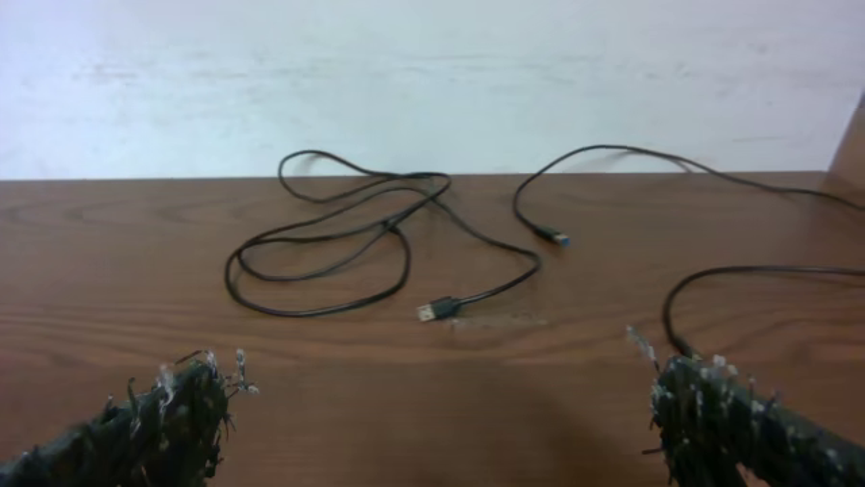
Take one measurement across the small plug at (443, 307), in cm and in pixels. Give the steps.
Physical span ≈ 3.6 cm
Edge pixels: (417, 314), (459, 304)
Span in pixels = sqrt((459 - 417)^2 + (314 - 304)^2) = 43 px
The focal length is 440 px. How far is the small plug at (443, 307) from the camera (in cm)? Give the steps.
Depth = focal length * physical span / span in pixels = 440 * 3.6 / 43 = 36.8 cm
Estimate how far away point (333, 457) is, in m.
0.260
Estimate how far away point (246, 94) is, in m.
0.557
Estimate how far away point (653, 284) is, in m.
0.398
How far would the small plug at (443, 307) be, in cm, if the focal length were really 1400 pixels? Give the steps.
Depth = focal length * physical span / span in pixels = 1400 * 3.6 / 43 = 117.2 cm
